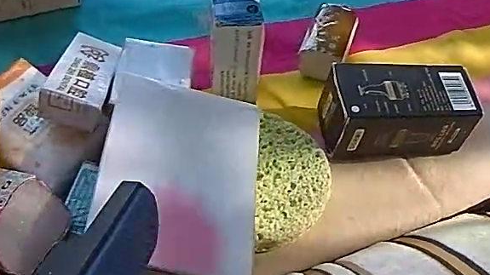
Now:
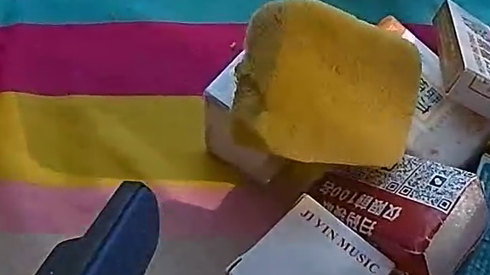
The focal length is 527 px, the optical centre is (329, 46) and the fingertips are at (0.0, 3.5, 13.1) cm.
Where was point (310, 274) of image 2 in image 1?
out of view
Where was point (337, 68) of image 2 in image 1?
out of view
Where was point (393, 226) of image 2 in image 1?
out of view
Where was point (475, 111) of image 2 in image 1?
[68, 125]
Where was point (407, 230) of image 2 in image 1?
out of view
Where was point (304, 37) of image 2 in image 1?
out of view
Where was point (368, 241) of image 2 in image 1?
out of view
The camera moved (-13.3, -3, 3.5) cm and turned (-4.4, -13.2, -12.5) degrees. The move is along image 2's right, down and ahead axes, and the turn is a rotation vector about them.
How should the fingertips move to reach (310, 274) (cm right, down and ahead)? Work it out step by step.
In image 1: out of view, so can't triangulate
Estimated depth ≈ 15.8 cm
Right of the camera ≈ -0.6 cm
Down from the camera ≈ 7.3 cm
From the fingertips = (right, down, depth) - fingertips = (-0.6, 7.3, 15.8) - (0.0, 3.5, 13.1) = (-0.6, 3.8, 2.7) cm
Between the fingers? no
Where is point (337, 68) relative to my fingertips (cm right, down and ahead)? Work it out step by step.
In image 1: out of view, so can't triangulate
Estimated depth ≈ 16.6 cm
Right of the camera = (x - centre x) * depth / focal length = (337 - 329) * 16.6 / 527 = 0.3 cm
Down from the camera = (y - centre y) * depth / focal length = (68 - 46) * 16.6 / 527 = 0.7 cm
From the fingertips = (right, down, depth) - fingertips = (0.3, 0.7, 16.6) - (0.0, 3.5, 13.1) = (0.3, -2.8, 3.5) cm
Between the fingers? no
